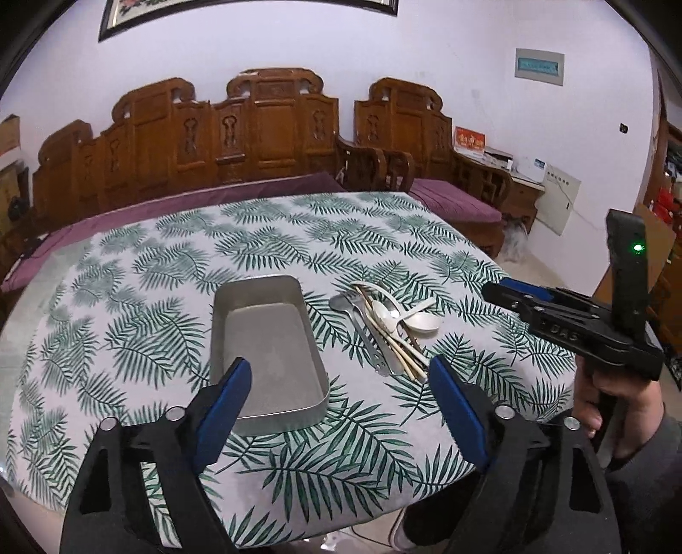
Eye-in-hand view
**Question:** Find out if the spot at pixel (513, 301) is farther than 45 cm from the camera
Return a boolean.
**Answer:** false

